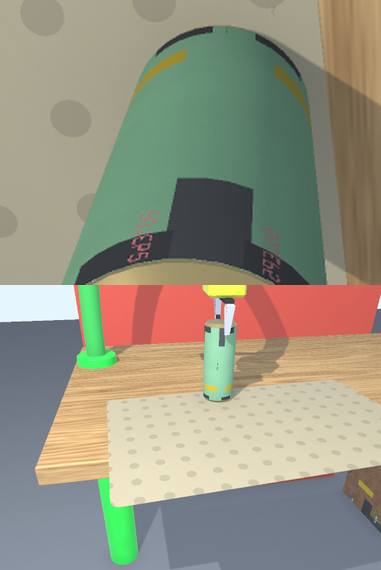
[INFO] the can at pixel x=198, y=278 distance from lens (cm): 13.5
[INFO] pixel x=371, y=105 distance from lens (cm): 26.1
[INFO] pixel x=38, y=226-pixel x=176, y=116 closer to camera: pixel x=176, y=116
[INFO] pixel x=378, y=166 distance from lens (cm): 27.0
[INFO] the can at pixel x=198, y=278 / pixel x=378, y=166 distance (cm): 14.8
[INFO] point-to-point distance pixel x=38, y=226–pixel x=371, y=105 (cm): 11.8
